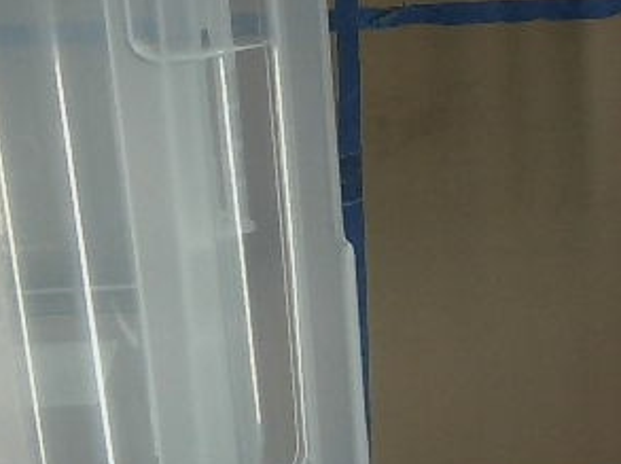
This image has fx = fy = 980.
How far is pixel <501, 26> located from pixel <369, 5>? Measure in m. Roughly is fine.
approximately 0.06 meters
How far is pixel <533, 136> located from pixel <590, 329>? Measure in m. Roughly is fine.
approximately 0.10 meters
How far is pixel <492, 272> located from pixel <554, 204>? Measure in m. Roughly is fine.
approximately 0.04 meters
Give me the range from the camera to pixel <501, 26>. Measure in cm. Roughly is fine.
approximately 44 centimeters
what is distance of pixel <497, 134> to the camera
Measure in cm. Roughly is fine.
approximately 45 centimeters
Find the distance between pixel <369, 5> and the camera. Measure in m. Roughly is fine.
approximately 0.43 meters
